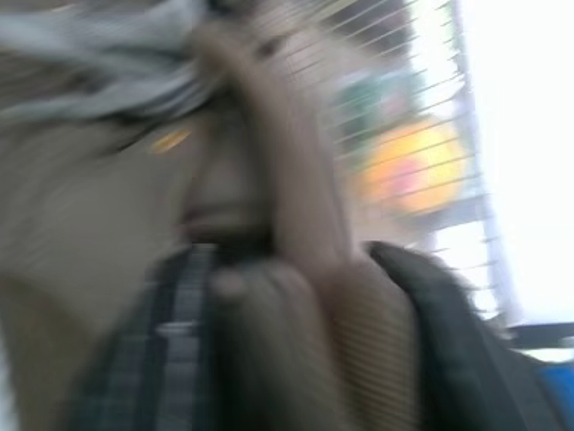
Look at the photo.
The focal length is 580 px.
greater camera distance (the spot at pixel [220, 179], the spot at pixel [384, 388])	spot at pixel [220, 179]
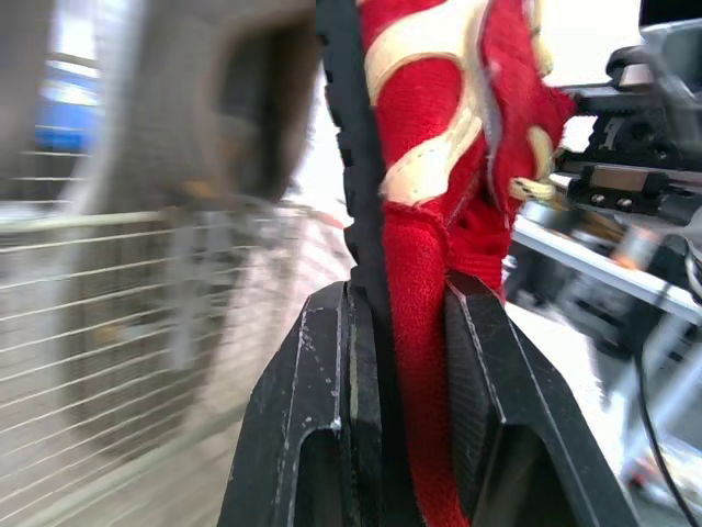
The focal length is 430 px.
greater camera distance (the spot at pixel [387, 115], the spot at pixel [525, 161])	spot at pixel [525, 161]
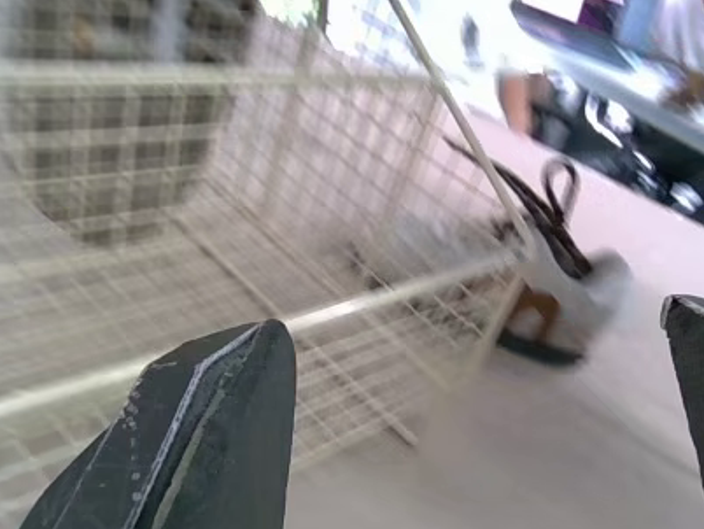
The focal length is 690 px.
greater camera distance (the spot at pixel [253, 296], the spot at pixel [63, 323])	spot at pixel [253, 296]
